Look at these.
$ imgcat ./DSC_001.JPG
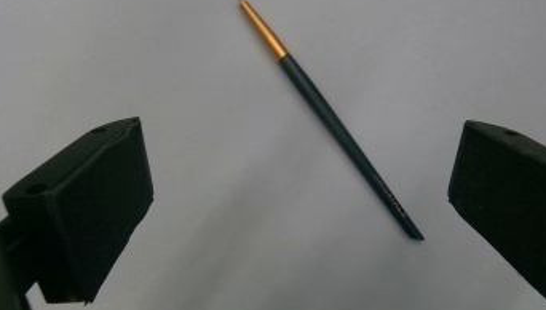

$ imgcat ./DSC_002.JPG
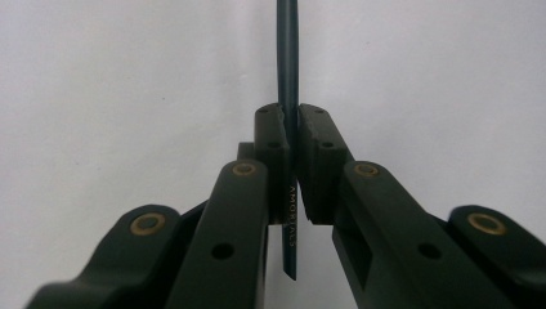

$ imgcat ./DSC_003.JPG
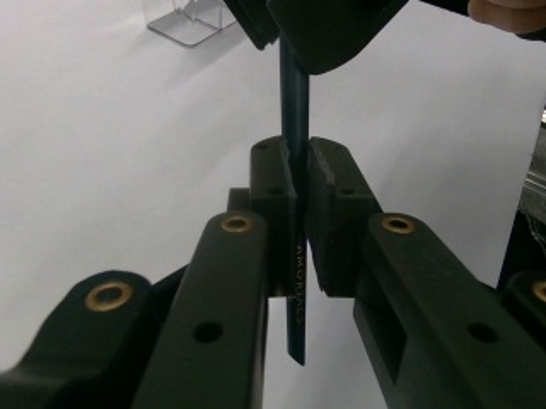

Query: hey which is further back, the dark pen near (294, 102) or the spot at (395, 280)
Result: the dark pen near (294, 102)
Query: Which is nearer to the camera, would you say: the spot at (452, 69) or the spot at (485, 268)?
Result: the spot at (485, 268)
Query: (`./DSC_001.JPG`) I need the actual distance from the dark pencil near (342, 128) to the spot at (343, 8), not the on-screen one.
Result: 2.5 in
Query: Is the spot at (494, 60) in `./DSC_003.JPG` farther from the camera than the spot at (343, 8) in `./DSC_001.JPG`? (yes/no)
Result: yes
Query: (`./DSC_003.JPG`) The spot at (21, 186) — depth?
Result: 8.9 in
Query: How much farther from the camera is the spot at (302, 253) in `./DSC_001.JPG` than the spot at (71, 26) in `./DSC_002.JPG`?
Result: 1.4 in
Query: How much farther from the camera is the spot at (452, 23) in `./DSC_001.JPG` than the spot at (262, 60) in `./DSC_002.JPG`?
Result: 1.7 in
